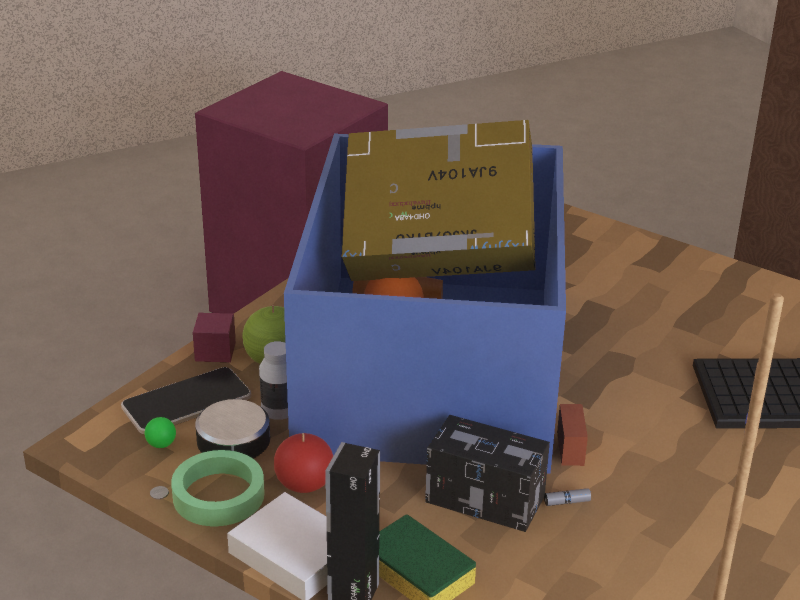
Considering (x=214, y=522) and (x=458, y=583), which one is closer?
(x=458, y=583)

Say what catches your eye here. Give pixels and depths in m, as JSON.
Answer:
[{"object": "box", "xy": [353, 522], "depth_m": 1.276}, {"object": "can", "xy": [233, 428], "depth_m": 1.532}]

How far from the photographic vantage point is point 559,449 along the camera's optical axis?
1564 mm

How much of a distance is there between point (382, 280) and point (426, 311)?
17.7cm

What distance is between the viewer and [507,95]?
458.8 centimetres

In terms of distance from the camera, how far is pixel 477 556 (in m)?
1.410

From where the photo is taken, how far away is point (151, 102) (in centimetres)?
416.5

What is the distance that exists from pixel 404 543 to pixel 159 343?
1999 mm

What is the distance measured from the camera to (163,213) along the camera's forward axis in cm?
384.4

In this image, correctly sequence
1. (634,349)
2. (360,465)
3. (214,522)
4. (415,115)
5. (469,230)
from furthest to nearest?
(415,115)
(634,349)
(469,230)
(214,522)
(360,465)

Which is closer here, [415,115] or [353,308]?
[353,308]

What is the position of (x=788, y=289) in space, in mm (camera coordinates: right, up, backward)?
(543, 15, -1873)

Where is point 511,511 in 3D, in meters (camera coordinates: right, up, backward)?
(0.119, -0.226, -1.436)

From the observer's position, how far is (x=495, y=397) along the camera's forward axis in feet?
4.848

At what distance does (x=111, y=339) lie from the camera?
3297 millimetres

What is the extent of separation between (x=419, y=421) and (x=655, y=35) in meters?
3.802

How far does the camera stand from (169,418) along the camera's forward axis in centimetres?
159.0

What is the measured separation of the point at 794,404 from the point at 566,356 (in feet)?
0.944
